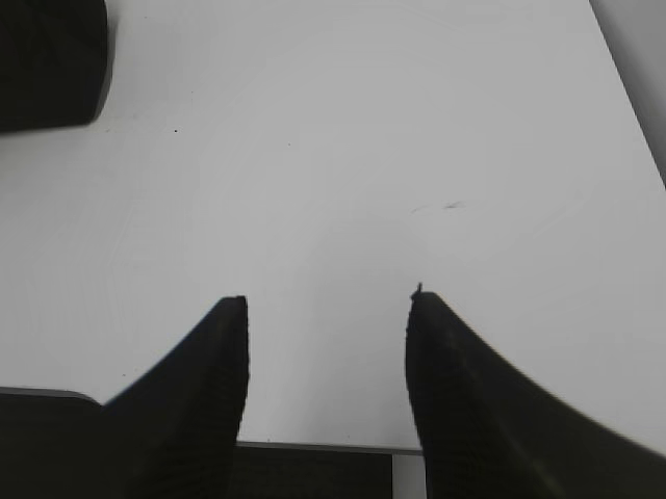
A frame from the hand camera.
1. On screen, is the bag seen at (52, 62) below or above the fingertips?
above
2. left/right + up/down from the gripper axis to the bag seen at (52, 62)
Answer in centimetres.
left: 15.7 centimeters, up: 3.8 centimeters
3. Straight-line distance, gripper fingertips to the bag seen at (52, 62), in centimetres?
27.0 centimeters
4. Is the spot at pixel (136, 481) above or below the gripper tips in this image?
below
